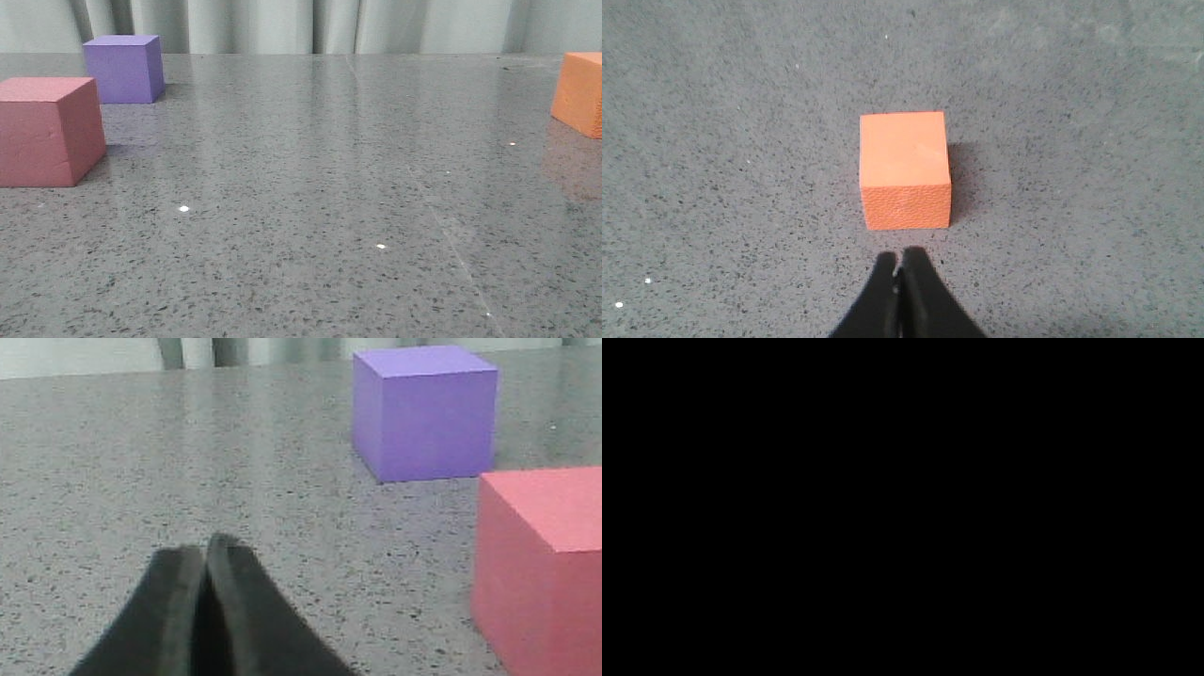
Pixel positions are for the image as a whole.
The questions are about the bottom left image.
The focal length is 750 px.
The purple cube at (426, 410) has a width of 8.0 cm.
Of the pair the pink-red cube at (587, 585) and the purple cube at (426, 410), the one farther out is the purple cube.
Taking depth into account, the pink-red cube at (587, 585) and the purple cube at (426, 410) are 18.5 cm apart.
